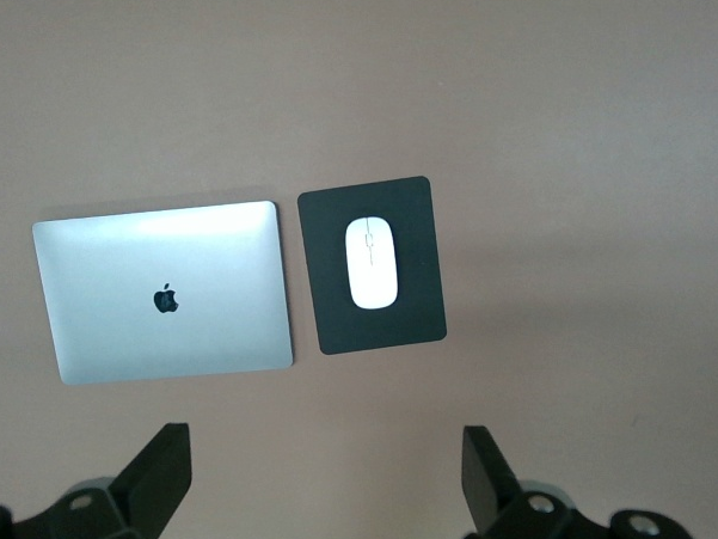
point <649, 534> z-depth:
9.3 cm
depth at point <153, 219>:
56.7 cm
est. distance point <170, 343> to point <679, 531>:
58.1 cm
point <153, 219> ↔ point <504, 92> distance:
45.4 cm
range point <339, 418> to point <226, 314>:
20.2 cm
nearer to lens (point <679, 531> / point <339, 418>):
point <679, 531>
